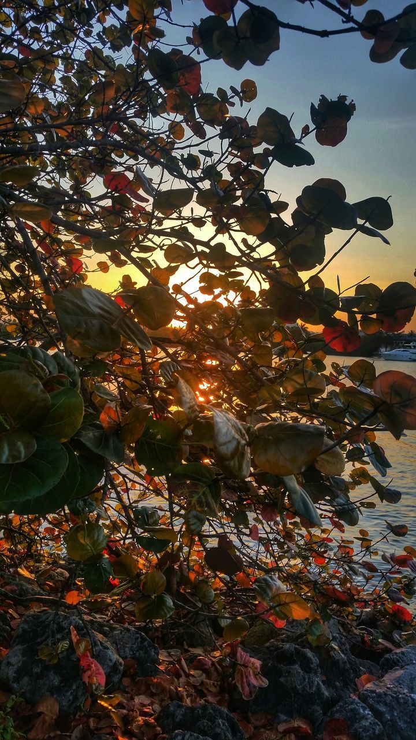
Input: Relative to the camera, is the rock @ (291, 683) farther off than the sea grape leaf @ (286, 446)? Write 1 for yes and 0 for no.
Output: 1
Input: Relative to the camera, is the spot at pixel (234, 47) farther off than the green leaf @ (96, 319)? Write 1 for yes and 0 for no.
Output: 1
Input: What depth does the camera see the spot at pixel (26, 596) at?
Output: 269.9 centimeters.
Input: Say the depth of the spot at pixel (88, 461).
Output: 102.6 centimeters.
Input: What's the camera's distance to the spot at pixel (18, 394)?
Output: 82.2 centimeters.
